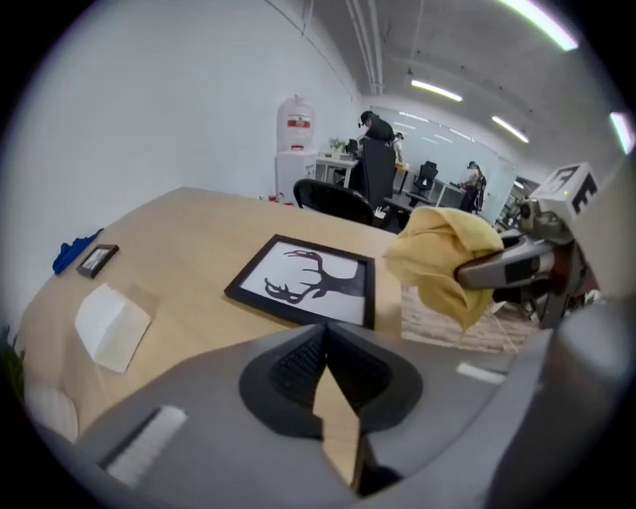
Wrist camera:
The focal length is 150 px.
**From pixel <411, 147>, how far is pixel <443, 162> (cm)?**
About 99.8 cm

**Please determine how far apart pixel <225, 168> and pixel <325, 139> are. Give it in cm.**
About 185.1 cm

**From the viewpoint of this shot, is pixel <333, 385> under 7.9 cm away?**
Nope

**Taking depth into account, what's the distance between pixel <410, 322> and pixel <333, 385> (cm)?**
About 13.7 cm

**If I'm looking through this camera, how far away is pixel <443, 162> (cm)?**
About 305.6 cm

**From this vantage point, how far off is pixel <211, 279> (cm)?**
About 20.8 cm

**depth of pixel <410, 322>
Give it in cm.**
About 18.5 cm

